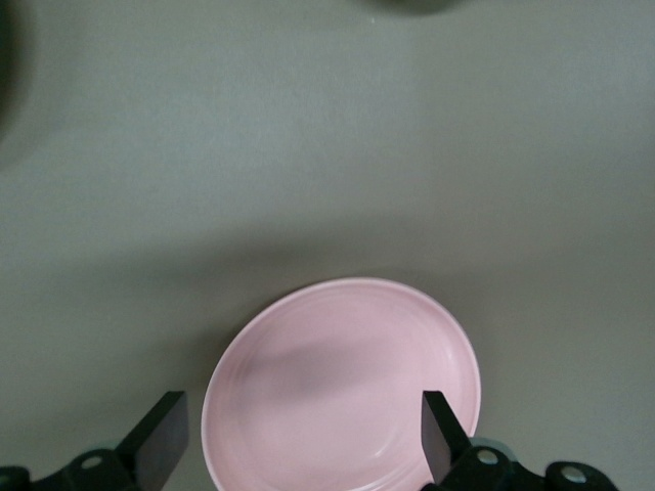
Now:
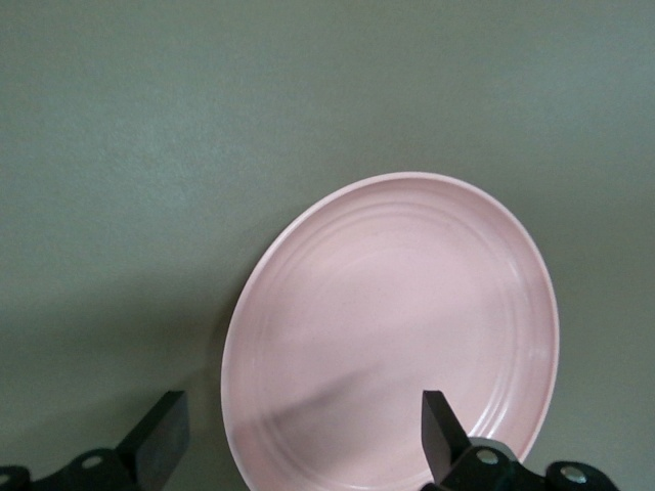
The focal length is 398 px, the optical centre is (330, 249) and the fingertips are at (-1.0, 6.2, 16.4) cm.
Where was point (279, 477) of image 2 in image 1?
[245, 478]
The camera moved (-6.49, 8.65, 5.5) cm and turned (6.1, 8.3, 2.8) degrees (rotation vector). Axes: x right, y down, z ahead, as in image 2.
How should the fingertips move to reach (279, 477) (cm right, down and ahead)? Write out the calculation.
Match in image 1: (245, 478)
Lens distortion: small
Corrected for the turn = (245, 478) rotated by (-6.1, -8.3, -2.8) degrees = (187, 556)
Shift in x = 187 - 279 = -92 px
Pixels from centre = 187 - 330 = -143 px
Depth = (focal length × move right - pixels from centre × move ahead) / shift = (398 × (-6.49) - (-143) × 5.5) / (-92) = (-2583.02 - (-786.5)) / (-92) = -1796.52 / (-92) = 19.5 cm
Right of the camera = (x - centre x) × depth / focal length = (279 - 330) × 19.5 / 398 = -2.5 cm
Down from the camera = (y - centre y) × depth / focal length = (477 - 249) × 19.5 / 398 = 11.2 cm
From the fingertips = (right, down, depth) - fingertips = (-2.5, 11.2, 19.5) - (-1.0, 6.2, 16.4) = (-1.5, 5.0, 3.1) cm
Between the fingers? no
